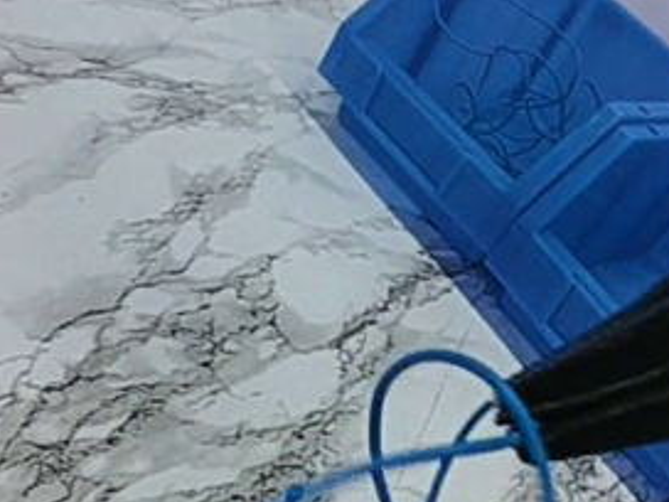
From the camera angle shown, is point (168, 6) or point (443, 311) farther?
point (168, 6)

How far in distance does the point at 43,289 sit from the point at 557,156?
23.7cm

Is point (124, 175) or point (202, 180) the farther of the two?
point (202, 180)

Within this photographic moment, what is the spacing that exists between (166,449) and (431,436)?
0.12 m

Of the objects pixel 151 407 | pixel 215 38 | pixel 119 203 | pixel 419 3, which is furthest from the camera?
pixel 215 38

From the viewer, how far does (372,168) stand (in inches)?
18.37

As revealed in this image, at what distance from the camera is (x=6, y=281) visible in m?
0.30

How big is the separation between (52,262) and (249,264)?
0.292ft

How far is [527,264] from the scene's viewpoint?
0.39 metres

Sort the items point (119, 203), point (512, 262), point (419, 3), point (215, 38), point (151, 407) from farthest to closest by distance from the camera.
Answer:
1. point (215, 38)
2. point (419, 3)
3. point (512, 262)
4. point (119, 203)
5. point (151, 407)

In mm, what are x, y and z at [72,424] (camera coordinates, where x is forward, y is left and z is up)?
(268, 89, -57)

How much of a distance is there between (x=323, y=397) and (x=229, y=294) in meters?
0.06

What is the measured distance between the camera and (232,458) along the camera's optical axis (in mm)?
286

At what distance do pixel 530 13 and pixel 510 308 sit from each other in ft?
0.74

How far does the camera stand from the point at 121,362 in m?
0.30

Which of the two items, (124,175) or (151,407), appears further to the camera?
(124,175)

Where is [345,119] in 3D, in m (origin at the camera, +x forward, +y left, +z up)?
(0.477, -0.006, 0.076)

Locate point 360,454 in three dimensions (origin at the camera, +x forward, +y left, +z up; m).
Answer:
(0.314, -0.009, -0.078)

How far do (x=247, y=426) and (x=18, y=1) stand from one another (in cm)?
28.5

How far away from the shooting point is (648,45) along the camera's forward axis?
1.783 feet

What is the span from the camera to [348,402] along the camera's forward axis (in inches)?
13.04

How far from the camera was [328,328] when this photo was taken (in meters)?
0.36

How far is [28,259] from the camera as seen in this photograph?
1.018 feet
